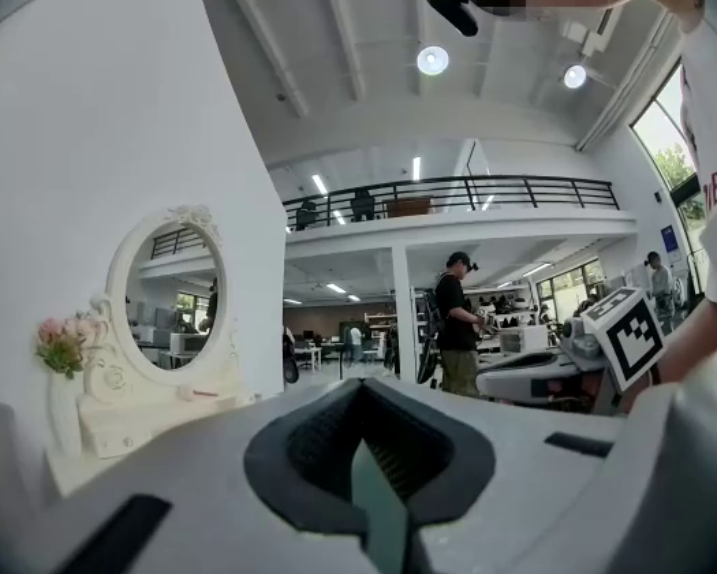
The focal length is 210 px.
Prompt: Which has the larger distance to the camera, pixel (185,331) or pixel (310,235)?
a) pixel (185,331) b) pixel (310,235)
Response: b

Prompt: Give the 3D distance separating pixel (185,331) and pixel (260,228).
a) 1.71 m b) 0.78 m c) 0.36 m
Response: b

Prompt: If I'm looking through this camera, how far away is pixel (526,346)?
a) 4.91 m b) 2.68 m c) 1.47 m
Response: c

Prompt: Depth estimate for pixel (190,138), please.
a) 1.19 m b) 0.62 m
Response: b

